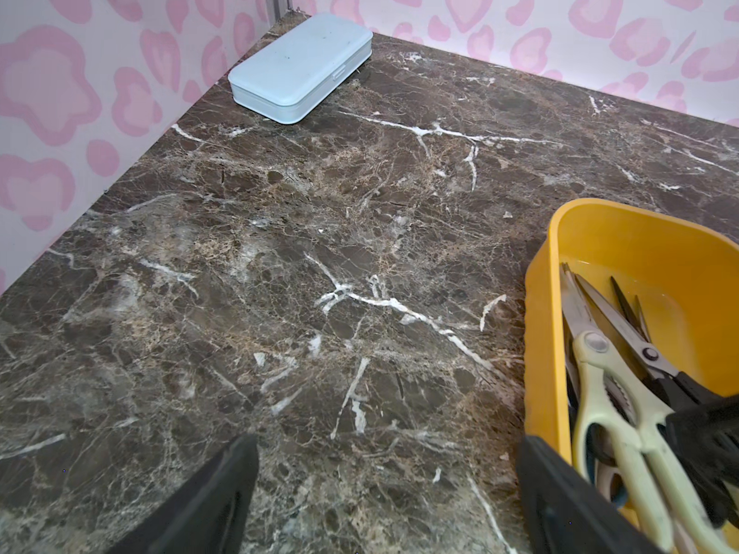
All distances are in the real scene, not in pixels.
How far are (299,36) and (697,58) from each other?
1.746 ft

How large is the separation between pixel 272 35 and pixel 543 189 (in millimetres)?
418

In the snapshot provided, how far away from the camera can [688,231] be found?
22.8 centimetres

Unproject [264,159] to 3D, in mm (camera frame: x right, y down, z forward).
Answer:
(-106, -112, 324)

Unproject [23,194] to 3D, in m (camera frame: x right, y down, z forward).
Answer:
(-0.292, -0.066, 0.280)

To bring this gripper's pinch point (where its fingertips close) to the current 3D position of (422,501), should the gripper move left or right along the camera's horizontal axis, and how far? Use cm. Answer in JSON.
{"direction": "right", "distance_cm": 2.8}

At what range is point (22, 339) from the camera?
226mm

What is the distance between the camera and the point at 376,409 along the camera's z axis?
0.700 feet

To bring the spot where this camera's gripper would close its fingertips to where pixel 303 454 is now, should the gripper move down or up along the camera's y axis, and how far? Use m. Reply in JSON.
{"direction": "down", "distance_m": 0.055}

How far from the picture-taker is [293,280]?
259mm

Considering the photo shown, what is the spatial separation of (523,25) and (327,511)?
0.579m

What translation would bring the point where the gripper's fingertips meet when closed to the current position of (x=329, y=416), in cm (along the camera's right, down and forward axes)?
(-3.2, 3.7, 11.5)

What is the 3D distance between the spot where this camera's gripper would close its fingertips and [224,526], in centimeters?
4.5

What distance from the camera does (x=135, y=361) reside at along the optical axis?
0.729 ft

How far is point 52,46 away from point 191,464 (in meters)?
0.336

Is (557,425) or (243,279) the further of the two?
(243,279)

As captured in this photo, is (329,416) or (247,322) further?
(247,322)

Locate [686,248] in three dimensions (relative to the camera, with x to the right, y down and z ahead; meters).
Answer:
(0.257, -0.022, 0.236)

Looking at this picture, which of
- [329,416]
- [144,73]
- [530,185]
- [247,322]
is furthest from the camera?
[144,73]

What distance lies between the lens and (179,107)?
40.4 centimetres

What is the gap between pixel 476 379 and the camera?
0.225 m

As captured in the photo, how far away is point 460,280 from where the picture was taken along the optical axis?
0.266 m

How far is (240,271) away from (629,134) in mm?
498

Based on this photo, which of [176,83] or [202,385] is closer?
[202,385]

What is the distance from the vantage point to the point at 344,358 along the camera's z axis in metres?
0.229

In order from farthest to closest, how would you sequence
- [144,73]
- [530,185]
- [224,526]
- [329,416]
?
[144,73], [530,185], [329,416], [224,526]

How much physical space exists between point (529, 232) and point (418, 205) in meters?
0.112
